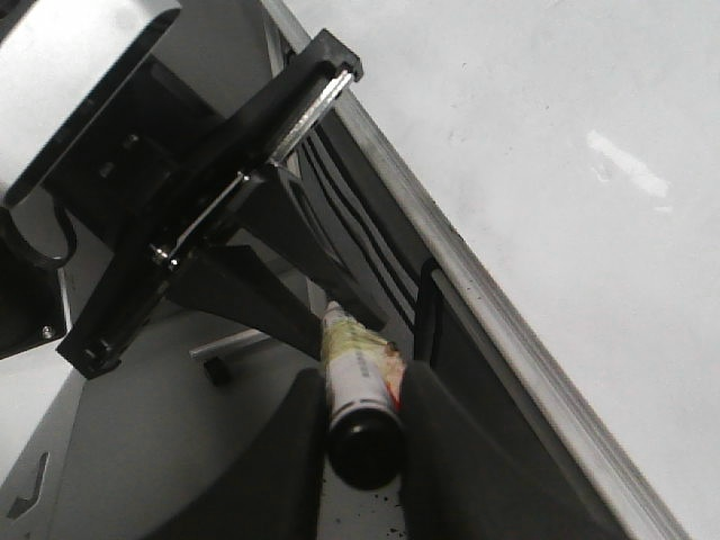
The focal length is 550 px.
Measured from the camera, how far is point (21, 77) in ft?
0.406

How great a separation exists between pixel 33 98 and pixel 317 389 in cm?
9.4

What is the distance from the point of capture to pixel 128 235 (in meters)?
0.192

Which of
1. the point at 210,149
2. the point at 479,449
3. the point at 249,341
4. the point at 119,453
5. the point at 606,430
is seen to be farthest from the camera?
the point at 249,341

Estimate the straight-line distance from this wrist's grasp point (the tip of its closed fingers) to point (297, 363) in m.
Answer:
1.192

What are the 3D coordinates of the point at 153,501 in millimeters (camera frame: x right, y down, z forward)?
(-418, 481, 1101)

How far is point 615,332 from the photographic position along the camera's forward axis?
0.239 metres

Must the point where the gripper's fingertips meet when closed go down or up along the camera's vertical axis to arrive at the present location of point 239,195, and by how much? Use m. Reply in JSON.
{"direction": "up", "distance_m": 0.053}

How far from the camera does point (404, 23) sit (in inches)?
15.27

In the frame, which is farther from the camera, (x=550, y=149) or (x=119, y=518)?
(x=119, y=518)

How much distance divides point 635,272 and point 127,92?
210 mm

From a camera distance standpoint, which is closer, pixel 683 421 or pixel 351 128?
pixel 683 421

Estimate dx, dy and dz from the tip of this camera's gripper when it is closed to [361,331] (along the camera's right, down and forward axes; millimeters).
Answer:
(-2, -10, 50)

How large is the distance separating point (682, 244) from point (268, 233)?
0.166m

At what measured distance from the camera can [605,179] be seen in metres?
0.255

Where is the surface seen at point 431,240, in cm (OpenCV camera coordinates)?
(4.0, -1.1, 32.6)

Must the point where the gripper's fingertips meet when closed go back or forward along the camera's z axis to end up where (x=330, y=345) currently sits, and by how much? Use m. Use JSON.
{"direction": "forward", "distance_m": 0.039}

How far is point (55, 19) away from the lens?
0.123 m

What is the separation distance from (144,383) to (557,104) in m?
1.218

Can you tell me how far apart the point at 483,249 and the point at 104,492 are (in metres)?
1.116

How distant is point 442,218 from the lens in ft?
1.079

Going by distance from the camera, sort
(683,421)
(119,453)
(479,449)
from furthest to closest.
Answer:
(119,453) > (683,421) > (479,449)

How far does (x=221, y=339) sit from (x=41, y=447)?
950mm

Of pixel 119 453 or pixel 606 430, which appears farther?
pixel 119 453

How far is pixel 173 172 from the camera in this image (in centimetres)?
18.1

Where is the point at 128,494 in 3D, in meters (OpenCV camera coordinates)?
(-0.472, 0.473, 1.113)

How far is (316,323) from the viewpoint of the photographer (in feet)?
0.664
